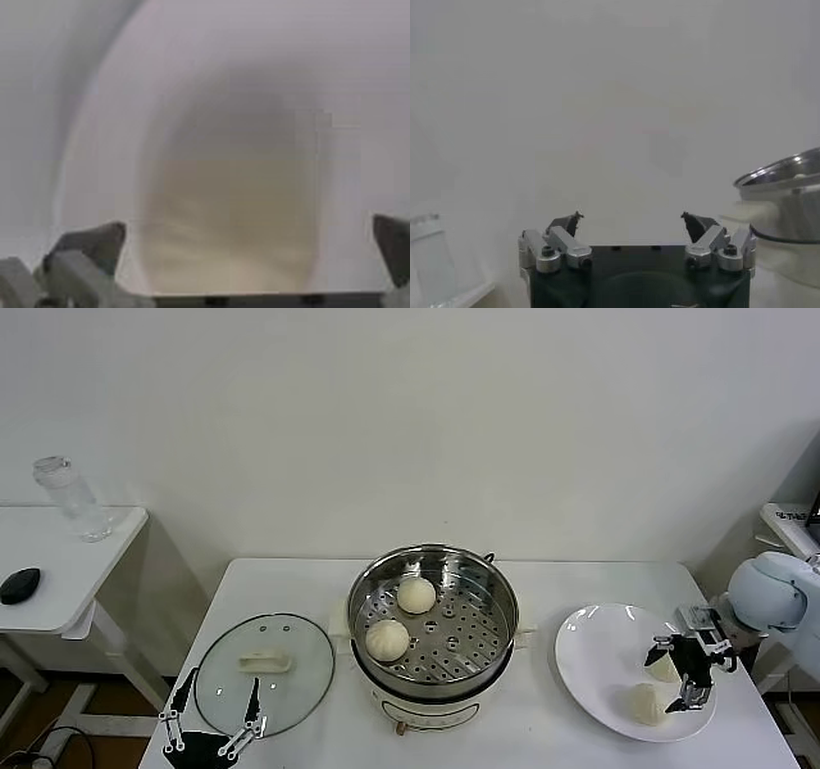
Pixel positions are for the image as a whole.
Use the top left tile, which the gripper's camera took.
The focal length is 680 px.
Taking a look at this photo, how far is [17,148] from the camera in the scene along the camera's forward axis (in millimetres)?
321

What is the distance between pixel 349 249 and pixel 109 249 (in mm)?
148

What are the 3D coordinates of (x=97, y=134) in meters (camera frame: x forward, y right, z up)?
(0.305, -0.048, 0.009)

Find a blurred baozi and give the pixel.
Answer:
[230,183]

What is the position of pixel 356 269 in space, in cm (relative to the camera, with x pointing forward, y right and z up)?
(32.5, 7.2, -5.4)

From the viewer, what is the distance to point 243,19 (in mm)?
305

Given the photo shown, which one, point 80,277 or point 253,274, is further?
point 253,274

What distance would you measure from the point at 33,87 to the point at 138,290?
106mm

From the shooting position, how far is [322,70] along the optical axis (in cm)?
31.4

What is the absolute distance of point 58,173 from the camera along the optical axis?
32.2 centimetres

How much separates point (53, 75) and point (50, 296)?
0.171 meters

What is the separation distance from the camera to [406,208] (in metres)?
0.323

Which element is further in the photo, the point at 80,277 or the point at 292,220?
the point at 292,220

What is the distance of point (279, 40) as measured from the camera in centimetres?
31.0

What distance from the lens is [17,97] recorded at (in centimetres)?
31.9

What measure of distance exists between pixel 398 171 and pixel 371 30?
0.225 feet

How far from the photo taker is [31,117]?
0.320 metres
